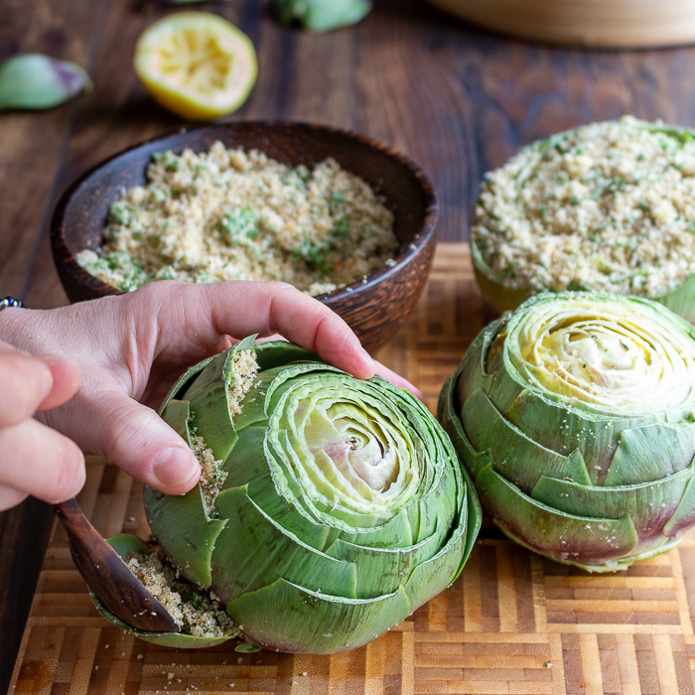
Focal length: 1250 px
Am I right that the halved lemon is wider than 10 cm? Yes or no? no
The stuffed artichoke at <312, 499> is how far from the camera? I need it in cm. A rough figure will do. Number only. 36
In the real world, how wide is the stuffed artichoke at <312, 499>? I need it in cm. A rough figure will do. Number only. 10
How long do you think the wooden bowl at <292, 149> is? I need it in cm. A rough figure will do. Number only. 14
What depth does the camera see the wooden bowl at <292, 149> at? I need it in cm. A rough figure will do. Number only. 51
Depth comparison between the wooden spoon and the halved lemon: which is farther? halved lemon
